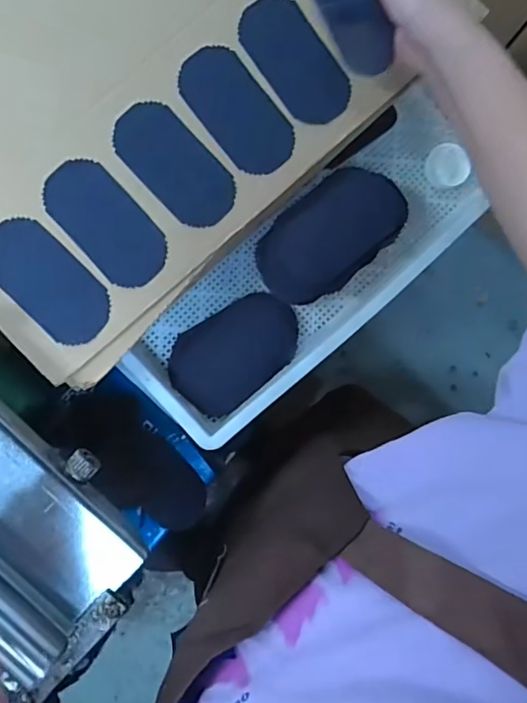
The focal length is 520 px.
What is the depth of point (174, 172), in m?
0.494
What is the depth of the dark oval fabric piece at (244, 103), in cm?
50.1
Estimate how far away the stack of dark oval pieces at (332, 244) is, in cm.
56.4
